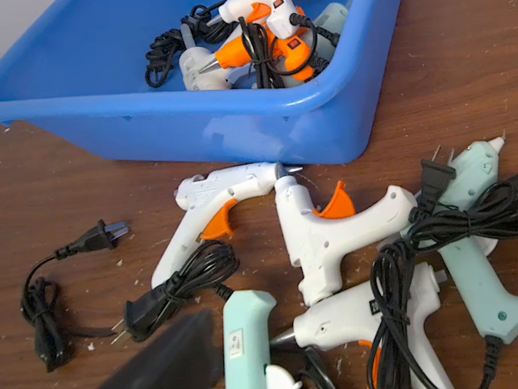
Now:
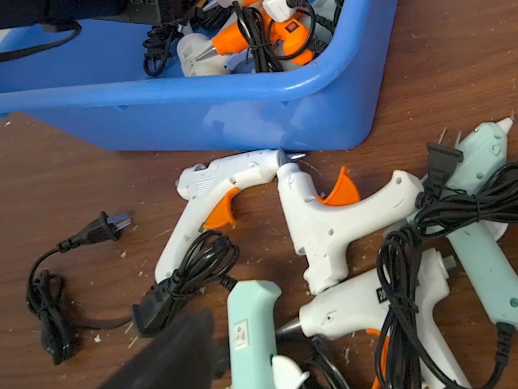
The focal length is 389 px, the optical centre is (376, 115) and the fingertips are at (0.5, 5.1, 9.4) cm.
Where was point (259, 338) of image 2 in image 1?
[253, 348]
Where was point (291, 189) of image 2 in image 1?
[288, 201]
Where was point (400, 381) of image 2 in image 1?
out of view
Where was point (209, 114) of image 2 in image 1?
[209, 126]
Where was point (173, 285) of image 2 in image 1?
[170, 286]
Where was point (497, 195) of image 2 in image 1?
[487, 211]
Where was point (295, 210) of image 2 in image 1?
[292, 223]
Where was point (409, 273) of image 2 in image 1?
[401, 285]
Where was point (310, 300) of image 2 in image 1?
[304, 311]
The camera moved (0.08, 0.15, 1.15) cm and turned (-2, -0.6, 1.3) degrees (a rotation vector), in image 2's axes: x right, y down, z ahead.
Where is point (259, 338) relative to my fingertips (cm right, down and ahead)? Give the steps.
Match in image 1: (253, 348)
Lens distortion: small
Without the rotation = (253, 348) rotated by (2, 0.6, -1.3) degrees = (265, 332)
Parallax in x = 265 - 259 = 6 px, too small to triangulate
Estimated depth ≈ 25.7 cm
Right of the camera ≈ -7.8 cm
Down from the camera ≈ 13.8 cm
Offset = (right, down, depth) - fingertips = (-7.8, 13.8, 25.7) - (0.5, 5.1, 9.4) = (-8.3, 8.7, 16.3) cm
Between the fingers? no
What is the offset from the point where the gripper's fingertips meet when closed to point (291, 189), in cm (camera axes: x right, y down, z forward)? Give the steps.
Match in image 1: (288, 201)
Lens distortion: small
Without the rotation = (288, 201) rotated by (2, 0.6, -1.3) degrees = (295, 189)
Parallax in x = 295 - 291 = 4 px, too small to triangulate
Estimated depth ≈ 32.3 cm
Right of the camera ≈ -7.0 cm
Down from the camera ≈ 5.7 cm
Offset = (right, down, depth) - fingertips = (-7.0, 5.7, 32.3) - (0.5, 5.1, 9.4) = (-7.5, 0.6, 22.9) cm
Between the fingers? no
